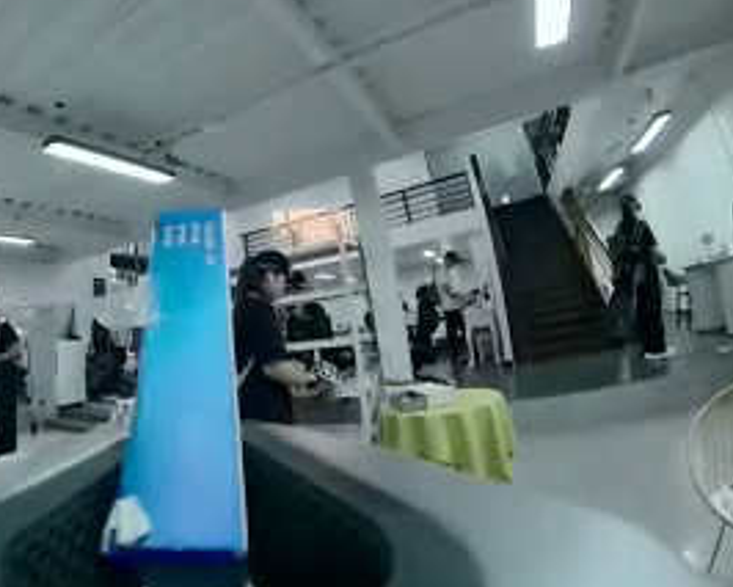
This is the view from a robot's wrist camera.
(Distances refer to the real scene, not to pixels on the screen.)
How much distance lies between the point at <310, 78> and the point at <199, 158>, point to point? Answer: approx 173.9 cm
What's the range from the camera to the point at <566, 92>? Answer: It's roughly 342.5 cm from the lens.
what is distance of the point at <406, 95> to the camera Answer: The point at <406, 95> sits about 335.5 cm away.
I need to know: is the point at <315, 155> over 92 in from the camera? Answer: yes
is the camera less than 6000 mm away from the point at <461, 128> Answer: yes
